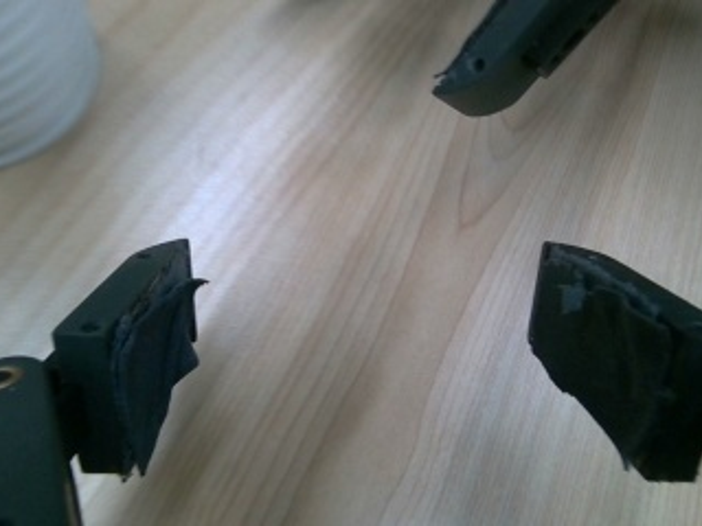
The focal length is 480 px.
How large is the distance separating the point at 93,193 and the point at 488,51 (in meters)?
0.106

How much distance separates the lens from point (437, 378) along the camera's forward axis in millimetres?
132

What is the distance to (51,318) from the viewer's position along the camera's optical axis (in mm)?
111

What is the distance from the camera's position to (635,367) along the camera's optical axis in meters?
0.073

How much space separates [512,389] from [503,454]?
1.8 cm

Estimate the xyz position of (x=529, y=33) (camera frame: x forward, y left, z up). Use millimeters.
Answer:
(107, -39, 51)

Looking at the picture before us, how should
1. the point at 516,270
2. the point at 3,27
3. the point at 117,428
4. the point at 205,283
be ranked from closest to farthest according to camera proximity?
the point at 117,428, the point at 3,27, the point at 205,283, the point at 516,270

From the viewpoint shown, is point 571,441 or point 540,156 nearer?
point 571,441

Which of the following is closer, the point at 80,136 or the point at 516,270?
the point at 80,136

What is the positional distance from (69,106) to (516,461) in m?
0.153

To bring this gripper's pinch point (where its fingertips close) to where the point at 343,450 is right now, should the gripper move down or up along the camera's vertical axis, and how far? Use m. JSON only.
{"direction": "down", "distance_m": 0.041}

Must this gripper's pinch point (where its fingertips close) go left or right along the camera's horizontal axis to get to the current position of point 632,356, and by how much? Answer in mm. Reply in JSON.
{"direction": "right", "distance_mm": 40}

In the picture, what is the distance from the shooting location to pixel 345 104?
157mm

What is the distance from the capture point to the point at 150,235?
124mm

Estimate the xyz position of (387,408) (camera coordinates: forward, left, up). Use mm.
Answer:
(126, -9, -38)

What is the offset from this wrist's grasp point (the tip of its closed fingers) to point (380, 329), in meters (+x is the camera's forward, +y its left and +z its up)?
(0.020, -0.006, -0.012)

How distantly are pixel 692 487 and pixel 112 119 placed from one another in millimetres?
194

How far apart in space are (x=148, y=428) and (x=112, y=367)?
1.6cm

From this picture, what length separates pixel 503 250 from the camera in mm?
153

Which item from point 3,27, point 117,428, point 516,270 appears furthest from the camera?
point 516,270

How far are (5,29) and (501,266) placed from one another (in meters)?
0.140

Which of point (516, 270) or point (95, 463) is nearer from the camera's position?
point (95, 463)

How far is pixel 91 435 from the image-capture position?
2.55 inches

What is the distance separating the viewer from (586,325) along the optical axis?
8.1 centimetres

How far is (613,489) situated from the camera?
0.135m

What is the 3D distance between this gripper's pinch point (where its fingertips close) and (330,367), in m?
0.025

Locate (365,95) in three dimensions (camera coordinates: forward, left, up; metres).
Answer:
(0.160, -0.005, 0.056)
